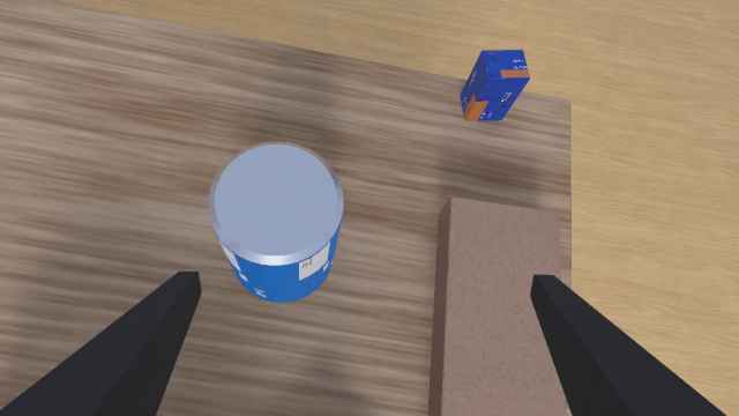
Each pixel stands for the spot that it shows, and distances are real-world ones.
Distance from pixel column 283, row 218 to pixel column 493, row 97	22 centimetres
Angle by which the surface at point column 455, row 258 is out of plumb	89°
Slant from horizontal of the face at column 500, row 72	2°
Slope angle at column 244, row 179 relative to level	0°
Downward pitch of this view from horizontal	68°
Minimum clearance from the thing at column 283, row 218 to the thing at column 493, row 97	15 centimetres
